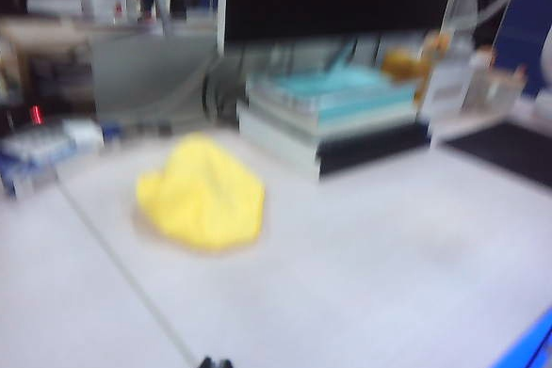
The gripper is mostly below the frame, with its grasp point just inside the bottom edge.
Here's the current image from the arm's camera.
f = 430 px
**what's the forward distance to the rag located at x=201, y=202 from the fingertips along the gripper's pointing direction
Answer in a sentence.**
It's 35.8 centimeters.

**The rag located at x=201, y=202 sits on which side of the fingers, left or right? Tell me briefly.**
Hmm, left.

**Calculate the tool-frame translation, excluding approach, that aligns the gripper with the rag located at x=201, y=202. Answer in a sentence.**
The gripper should go 6.0 centimeters to the left and 16.5 centimeters down.

